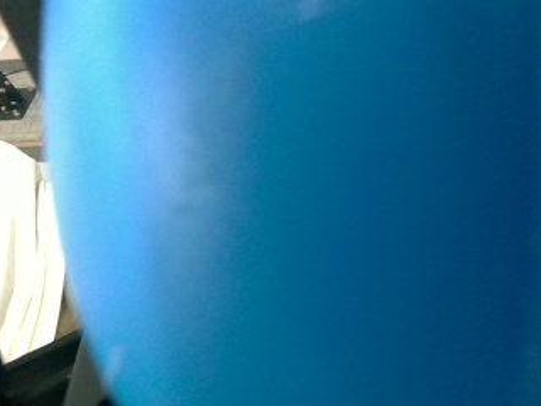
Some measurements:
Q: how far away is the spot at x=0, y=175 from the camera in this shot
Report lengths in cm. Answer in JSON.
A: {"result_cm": 36.8}
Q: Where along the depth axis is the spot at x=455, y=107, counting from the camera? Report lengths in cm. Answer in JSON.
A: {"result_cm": 4.1}
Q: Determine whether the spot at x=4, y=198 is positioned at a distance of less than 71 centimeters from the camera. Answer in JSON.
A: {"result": true}
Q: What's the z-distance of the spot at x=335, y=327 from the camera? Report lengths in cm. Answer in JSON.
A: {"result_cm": 4.7}
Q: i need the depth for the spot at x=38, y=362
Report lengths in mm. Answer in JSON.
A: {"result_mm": 65}
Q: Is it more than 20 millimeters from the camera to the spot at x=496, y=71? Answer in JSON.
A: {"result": true}
